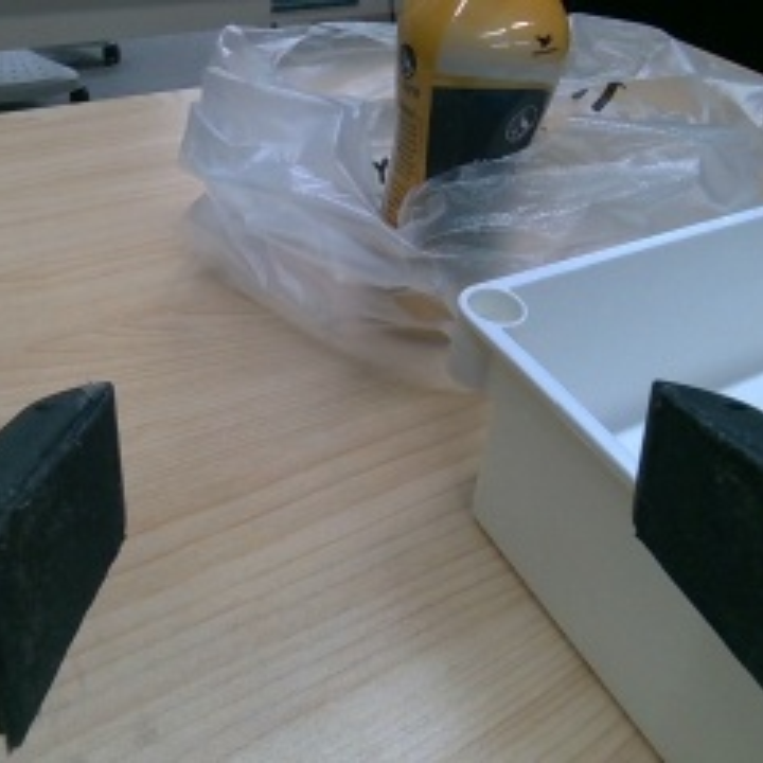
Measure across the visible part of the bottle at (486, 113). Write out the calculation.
Actual size ≈ 4.8 cm
Endpoints: (398, 106), (537, 118)
Size in pixels = √((537 - 398)² + (118 - 106)²) = 140 px
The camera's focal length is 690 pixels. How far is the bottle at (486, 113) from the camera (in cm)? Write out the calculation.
Distance from the camera = focal length · actual size / size in pixels = 690 · 4.8 / 140 = 23.7 cm
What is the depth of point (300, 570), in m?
0.219
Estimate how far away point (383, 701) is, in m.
0.191
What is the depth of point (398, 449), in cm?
25.7
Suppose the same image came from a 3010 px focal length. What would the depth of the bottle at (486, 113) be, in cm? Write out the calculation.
Distance from the camera = focal length · actual size / size in pixels = 3010 · 4.8 / 140 = 103.2 cm
